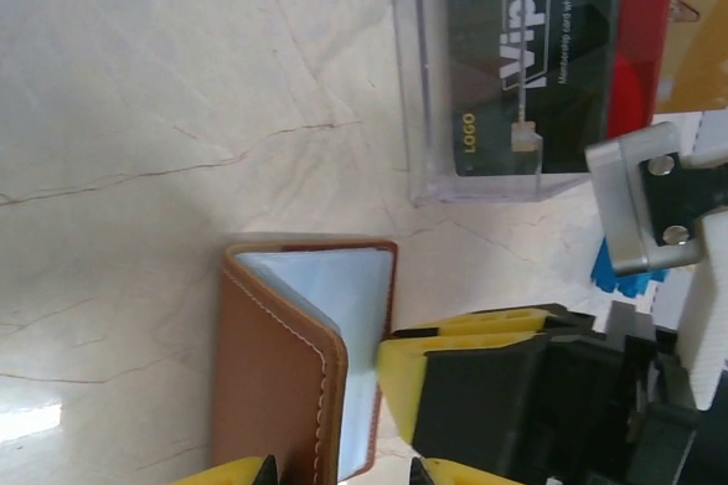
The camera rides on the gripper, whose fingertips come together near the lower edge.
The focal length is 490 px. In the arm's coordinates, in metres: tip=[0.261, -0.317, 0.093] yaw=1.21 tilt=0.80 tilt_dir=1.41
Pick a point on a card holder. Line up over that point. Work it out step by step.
Card holder: pixel (315, 285)
Where the gripper would land: (308, 460)
Gap right in the image ≈ 0.053 m
Gap up in the image ≈ 0.015 m
Image right, in the arm's axes = (cos(yaw), sin(yaw)) = (cos(1.21), sin(1.21)) = (0.353, 0.936)
Image up, in the arm's axes = (-sin(yaw), cos(yaw)) = (-0.936, 0.353)
Move = gap right × image right + gap up × image up = 0.053 × (0.353, 0.936) + 0.015 × (-0.936, 0.353) = (0.005, 0.055) m
New position = tip + move = (0.261, -0.317) + (0.005, 0.055) = (0.266, -0.262) m
Length of the move = √(0.005² + 0.055²) = 0.055 m
Lined up already (within 0.02 m)? 0.055 ≥ 0.02, so no
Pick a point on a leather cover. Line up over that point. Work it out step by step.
Leather cover: pixel (279, 360)
Where the gripper would land: (308, 460)
Gap right in the image ≈ 0.006 m (measured in the arm's xy plane; from this camera angle, the point appears left of the landing spot)
Gap up in the image ≈ 0.016 m
Image right, in the arm's axes = (cos(yaw), sin(yaw)) = (cos(1.21), sin(1.21)) = (0.353, 0.936)
Image up, in the arm's axes = (-sin(yaw), cos(yaw)) = (-0.936, 0.353)
Move = gap right × image right + gap up × image up = 0.006 × (0.353, 0.936) + 0.016 × (-0.936, 0.353) = (-0.013, 0.011) m
New position = tip + move = (0.261, -0.317) + (-0.013, 0.011) = (0.248, -0.306) m
Length of the move = √((-0.013)² + 0.011²) = 0.017 m
Lined up already (within 0.02 m)? 0.017 < 0.02, so yes
